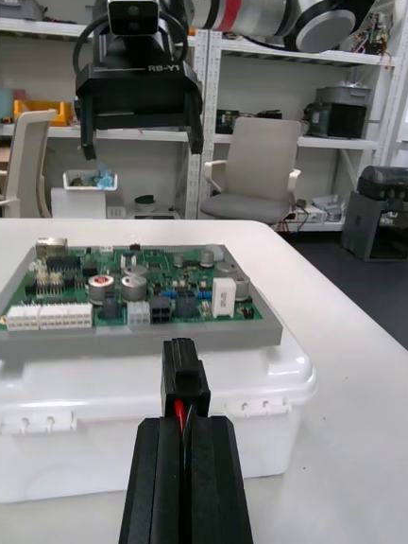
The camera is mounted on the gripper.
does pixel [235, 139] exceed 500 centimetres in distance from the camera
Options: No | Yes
No

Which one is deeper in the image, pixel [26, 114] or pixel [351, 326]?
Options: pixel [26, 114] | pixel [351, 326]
pixel [26, 114]

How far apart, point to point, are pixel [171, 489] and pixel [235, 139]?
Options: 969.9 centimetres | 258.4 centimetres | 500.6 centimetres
258.4 centimetres

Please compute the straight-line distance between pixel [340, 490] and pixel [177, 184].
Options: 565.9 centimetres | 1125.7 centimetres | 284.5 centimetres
284.5 centimetres

